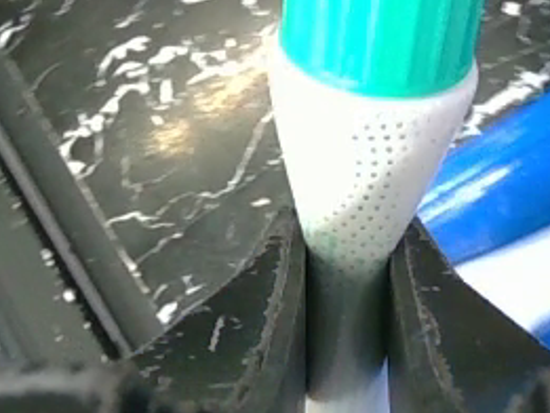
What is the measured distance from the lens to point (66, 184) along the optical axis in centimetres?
50.4

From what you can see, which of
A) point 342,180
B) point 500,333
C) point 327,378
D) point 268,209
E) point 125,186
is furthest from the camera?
point 125,186

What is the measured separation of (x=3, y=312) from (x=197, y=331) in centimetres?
46.4

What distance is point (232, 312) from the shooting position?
0.097 meters

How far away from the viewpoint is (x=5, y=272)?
0.524m

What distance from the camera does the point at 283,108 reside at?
115 millimetres

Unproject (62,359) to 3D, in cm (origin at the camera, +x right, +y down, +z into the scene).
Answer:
(-12.4, 8.9, 51.4)

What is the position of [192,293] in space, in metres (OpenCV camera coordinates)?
(-0.045, 0.048, 0.475)

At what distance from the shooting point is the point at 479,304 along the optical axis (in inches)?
3.82

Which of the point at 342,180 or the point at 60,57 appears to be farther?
the point at 60,57

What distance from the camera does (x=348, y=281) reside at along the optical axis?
123mm

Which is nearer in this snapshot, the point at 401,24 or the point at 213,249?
the point at 401,24

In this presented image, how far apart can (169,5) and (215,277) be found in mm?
153

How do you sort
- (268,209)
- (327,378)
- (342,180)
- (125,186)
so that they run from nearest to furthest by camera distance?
(342,180) < (327,378) < (268,209) < (125,186)

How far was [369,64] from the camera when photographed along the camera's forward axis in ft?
0.337

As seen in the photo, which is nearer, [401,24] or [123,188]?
[401,24]

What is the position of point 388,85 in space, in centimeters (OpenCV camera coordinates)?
(1.5, -1.5, 10.4)

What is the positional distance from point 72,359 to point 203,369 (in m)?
0.451

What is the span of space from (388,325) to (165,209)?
35.7 cm

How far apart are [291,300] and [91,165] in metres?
0.408

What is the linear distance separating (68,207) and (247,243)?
0.389 ft

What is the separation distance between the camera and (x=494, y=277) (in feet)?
1.241

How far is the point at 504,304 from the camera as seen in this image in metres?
0.376
